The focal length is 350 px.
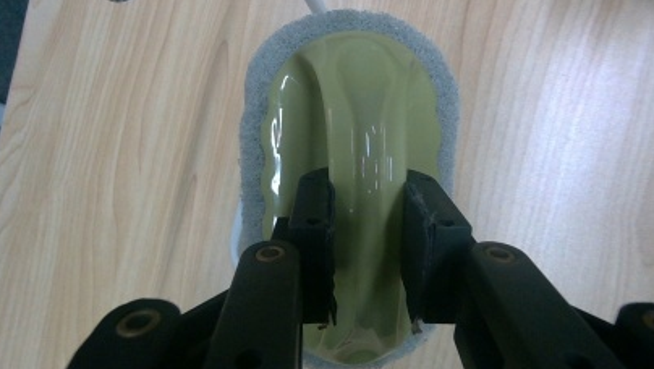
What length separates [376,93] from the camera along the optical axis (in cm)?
9.7

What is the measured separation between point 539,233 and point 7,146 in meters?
0.404

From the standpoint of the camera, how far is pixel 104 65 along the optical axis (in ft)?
0.901

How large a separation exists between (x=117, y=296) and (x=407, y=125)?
0.860ft

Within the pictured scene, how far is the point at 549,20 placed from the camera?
206mm

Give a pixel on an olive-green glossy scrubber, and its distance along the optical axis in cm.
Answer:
[353,97], 9.7 cm

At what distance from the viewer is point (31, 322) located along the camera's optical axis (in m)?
0.282

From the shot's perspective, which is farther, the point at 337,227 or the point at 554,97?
the point at 554,97

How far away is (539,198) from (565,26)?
0.102 m

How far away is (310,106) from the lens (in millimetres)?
110

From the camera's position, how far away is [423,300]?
0.265 feet

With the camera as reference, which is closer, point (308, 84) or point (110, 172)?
point (308, 84)

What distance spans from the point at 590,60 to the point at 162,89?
0.920ft

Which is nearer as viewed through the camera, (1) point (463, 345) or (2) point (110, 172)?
(1) point (463, 345)

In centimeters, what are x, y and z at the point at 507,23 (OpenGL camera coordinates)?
(11.0, 9.8, -21.1)

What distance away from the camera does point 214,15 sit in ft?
0.835

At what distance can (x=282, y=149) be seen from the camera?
11.7cm

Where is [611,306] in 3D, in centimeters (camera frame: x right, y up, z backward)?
(15.9, -6.9, -19.2)
